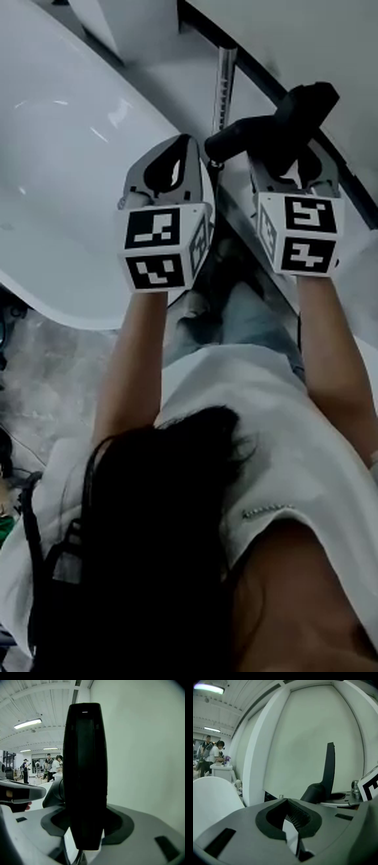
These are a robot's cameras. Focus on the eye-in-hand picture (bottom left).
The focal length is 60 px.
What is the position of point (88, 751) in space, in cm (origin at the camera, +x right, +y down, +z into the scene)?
(-0.4, -2.4, 6.3)

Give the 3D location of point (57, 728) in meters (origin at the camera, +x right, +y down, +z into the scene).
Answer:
(-1.556, -2.055, 1.993)

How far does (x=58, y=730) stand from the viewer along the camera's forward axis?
2.040m

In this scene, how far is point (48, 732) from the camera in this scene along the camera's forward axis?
2.197m

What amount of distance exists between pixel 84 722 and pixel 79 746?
0.113ft

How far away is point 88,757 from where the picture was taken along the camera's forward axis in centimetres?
6.4

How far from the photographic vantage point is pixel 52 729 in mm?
1897

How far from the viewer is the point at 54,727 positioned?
1906mm

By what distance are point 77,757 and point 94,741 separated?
1.10 inches

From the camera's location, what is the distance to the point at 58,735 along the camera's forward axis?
269.7cm

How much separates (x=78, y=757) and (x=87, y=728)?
0.130ft

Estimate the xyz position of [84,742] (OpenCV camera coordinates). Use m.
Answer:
(-0.009, -0.035, 0.062)

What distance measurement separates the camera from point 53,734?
8.290 ft

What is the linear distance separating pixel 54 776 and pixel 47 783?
1.396 feet

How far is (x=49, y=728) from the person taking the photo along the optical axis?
1837 millimetres

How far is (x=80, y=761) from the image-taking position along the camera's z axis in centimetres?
6.3

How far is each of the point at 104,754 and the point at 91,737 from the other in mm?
25
